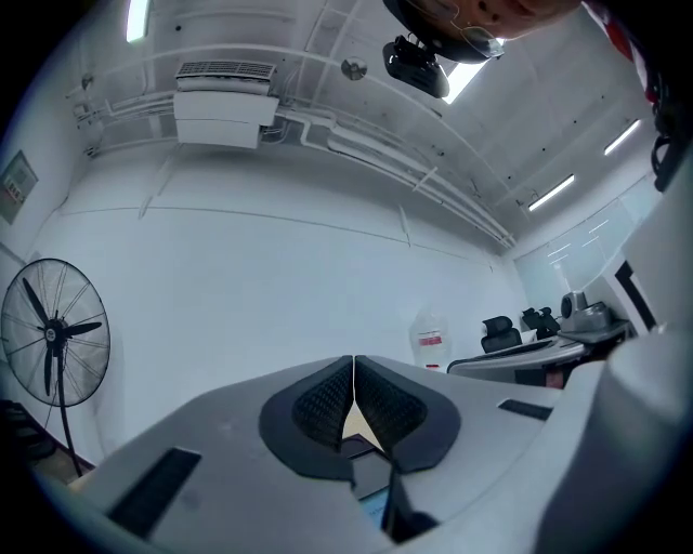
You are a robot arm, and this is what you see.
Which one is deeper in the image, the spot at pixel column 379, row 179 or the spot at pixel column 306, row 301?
The spot at pixel column 379, row 179
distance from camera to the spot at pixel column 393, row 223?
5.9 feet
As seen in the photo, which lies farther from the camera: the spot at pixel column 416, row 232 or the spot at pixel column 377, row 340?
The spot at pixel column 416, row 232
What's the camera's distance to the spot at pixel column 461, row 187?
8.1 feet
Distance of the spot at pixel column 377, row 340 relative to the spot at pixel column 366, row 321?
0.5 feet
